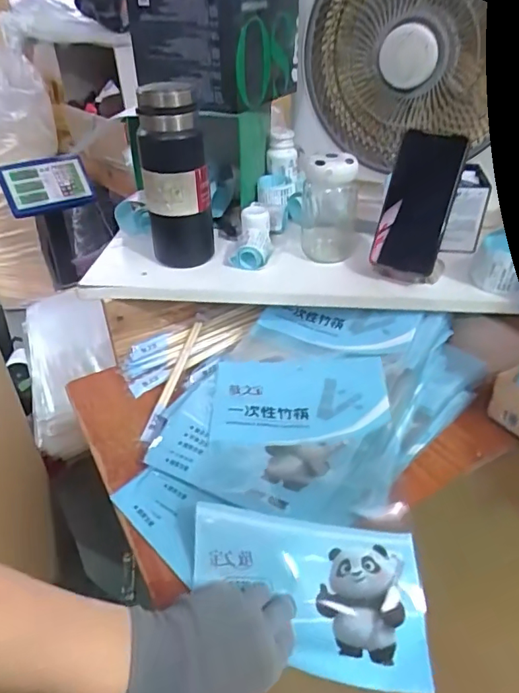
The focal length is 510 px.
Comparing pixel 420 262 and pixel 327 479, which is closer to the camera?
pixel 327 479

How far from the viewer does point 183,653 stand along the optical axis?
0.34 meters

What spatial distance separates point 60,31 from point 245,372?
1246mm

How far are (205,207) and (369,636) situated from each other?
0.49m

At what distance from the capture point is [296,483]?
49.6cm

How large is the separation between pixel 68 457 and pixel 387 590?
622mm

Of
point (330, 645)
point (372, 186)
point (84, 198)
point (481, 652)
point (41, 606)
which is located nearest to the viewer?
point (41, 606)

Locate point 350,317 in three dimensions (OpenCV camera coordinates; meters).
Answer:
(0.118, -0.038, 0.654)

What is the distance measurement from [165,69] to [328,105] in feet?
0.86

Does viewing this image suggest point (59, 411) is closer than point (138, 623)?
No

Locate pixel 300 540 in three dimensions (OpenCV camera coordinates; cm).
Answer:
(3.6, 17.2, 45.2)

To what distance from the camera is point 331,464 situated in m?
0.51

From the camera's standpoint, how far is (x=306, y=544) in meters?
0.45

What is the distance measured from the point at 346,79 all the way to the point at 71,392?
2.040 feet

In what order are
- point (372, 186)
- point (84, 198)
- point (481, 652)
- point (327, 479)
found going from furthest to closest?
point (84, 198) → point (372, 186) → point (481, 652) → point (327, 479)

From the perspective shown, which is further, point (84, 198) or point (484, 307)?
point (84, 198)

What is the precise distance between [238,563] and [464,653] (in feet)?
0.97

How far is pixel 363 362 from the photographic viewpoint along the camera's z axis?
0.61 m

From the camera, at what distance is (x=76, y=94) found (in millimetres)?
1508

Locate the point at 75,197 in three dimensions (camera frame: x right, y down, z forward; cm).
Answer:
(-53.0, -42.9, 146.7)

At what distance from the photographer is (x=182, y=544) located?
0.48m

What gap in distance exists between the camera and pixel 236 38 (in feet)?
2.06

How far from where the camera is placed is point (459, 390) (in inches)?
23.60
